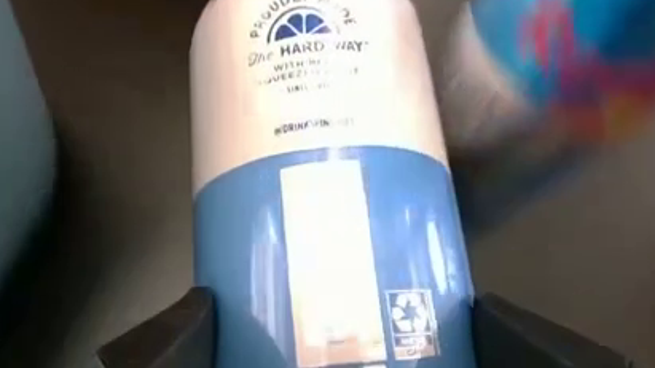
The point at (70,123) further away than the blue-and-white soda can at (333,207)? yes
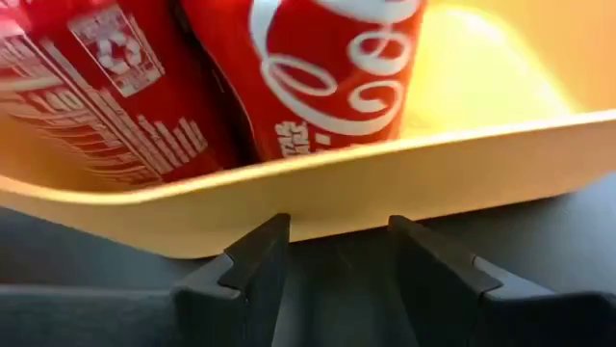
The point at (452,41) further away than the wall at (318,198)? yes
